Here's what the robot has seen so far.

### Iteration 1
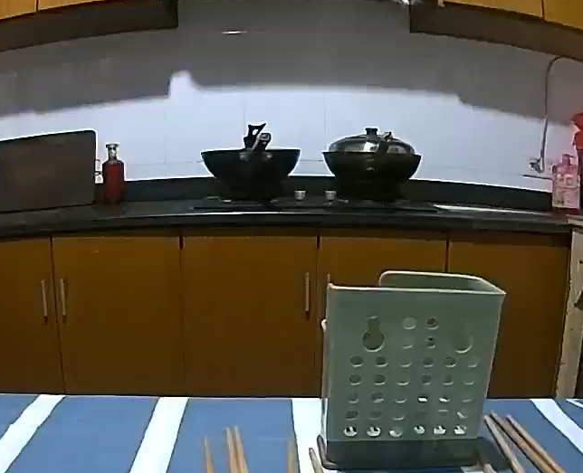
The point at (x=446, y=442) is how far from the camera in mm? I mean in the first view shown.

410 millimetres


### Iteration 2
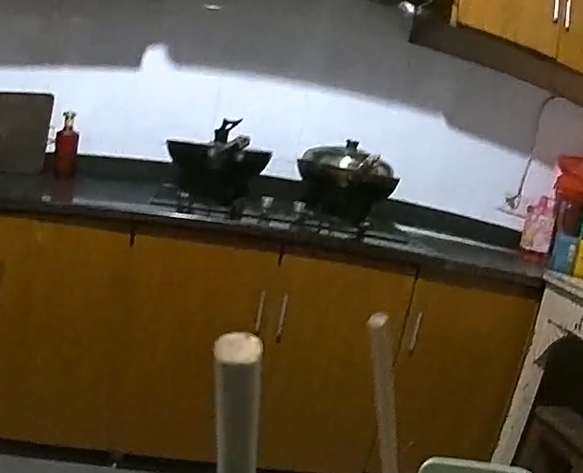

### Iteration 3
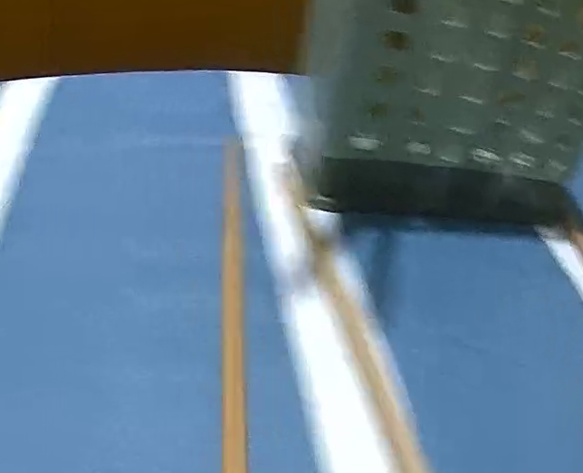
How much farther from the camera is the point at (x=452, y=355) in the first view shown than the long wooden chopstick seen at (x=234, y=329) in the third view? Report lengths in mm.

231 millimetres

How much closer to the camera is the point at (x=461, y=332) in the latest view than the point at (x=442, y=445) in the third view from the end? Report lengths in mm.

226 millimetres

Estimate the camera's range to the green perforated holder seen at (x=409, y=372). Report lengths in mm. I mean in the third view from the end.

397 millimetres

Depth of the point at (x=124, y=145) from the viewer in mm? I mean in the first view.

2073 millimetres

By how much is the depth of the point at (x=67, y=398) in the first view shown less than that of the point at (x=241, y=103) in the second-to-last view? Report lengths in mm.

1411 millimetres

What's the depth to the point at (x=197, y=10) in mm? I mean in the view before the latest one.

1862 millimetres

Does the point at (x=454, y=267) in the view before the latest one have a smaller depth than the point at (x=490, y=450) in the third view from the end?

nope

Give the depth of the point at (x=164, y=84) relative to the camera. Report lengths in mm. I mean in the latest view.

307 millimetres

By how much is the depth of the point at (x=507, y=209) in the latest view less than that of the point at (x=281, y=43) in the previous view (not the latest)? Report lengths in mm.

1676 millimetres

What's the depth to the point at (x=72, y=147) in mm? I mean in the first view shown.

2026 millimetres

